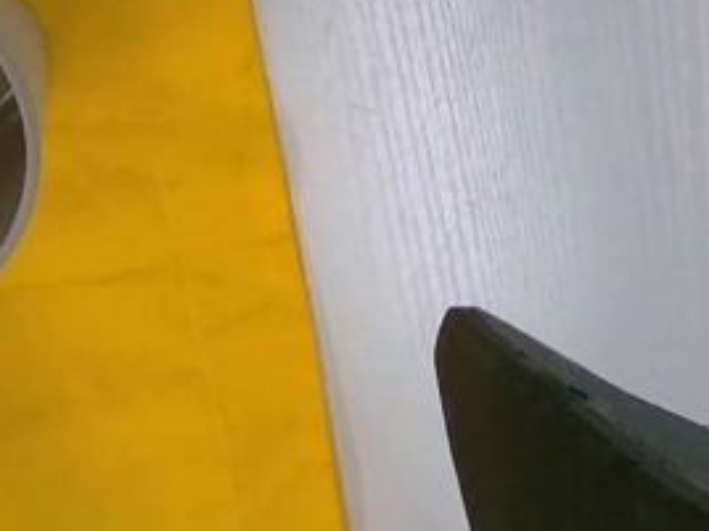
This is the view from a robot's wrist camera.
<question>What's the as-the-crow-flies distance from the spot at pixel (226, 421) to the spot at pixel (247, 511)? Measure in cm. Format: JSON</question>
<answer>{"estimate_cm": 4.0}</answer>
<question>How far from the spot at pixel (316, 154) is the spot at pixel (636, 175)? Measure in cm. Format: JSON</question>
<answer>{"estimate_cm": 11.3}</answer>
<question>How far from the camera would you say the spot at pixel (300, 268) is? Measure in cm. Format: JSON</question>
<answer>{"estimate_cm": 37.4}</answer>
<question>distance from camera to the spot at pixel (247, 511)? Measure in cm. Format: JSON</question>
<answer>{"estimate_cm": 40.6}</answer>
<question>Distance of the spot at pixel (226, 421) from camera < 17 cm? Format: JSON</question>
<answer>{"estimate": false}</answer>
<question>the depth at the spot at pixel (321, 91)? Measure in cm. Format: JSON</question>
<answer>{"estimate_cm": 35.7}</answer>
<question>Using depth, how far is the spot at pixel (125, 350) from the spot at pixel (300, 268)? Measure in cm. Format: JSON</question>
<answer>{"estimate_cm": 7.1}</answer>
